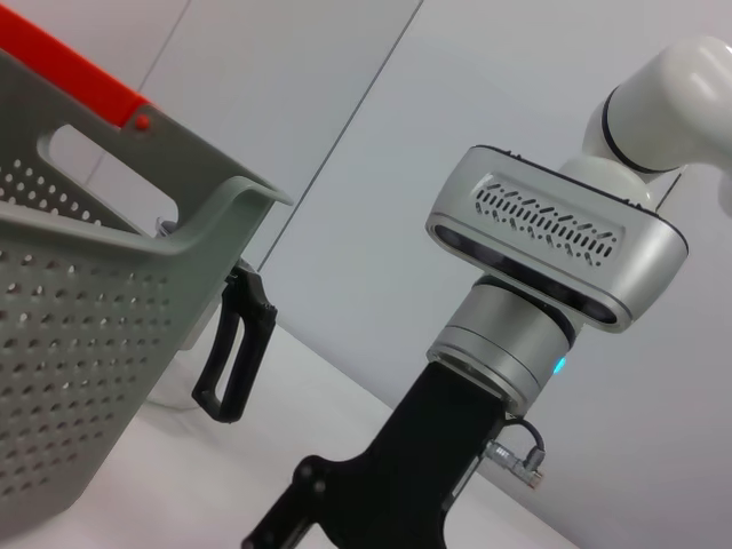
Question: How far does the surface at (48, 157) sit from the surface at (380, 315)?
A) 0.20 meters
B) 0.55 meters
C) 0.33 meters
Answer: B

Question: Would the surface at (660, 416) be more than 2 meters from the camera in this shot?
A) Yes
B) No
Answer: B

Question: What's the camera's distance to the surface at (48, 157)?
A) 0.20 meters
B) 0.42 meters
Answer: B

Question: What is the direct line distance between the surface at (350, 336) and the surface at (451, 21)?
A) 1.84 meters
B) 0.88 meters
C) 0.42 meters
Answer: C

Question: does the surface at (350, 336) sit further than 0.5 meters away from the lens
A) Yes
B) No
Answer: A

Question: Less than 0.39 meters from the camera: is that where the surface at (451, 21) is?
A) Yes
B) No
Answer: B

